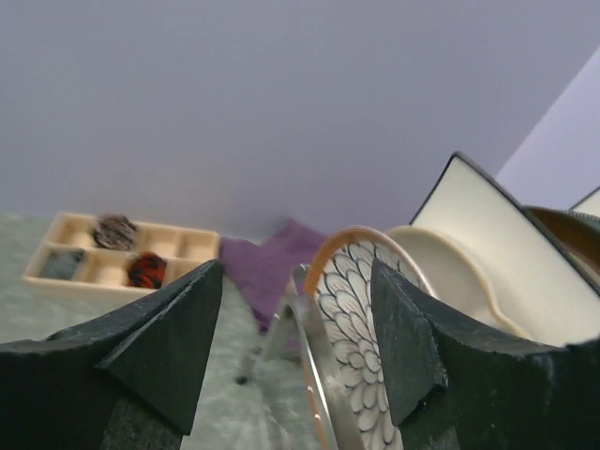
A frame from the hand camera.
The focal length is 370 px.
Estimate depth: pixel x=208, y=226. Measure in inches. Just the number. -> 32.2
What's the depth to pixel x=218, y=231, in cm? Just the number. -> 83.1
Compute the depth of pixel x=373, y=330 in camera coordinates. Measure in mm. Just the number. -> 295
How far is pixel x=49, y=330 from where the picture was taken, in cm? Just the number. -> 62.4
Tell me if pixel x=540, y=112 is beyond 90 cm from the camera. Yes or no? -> No.
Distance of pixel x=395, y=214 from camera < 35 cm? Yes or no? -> No.
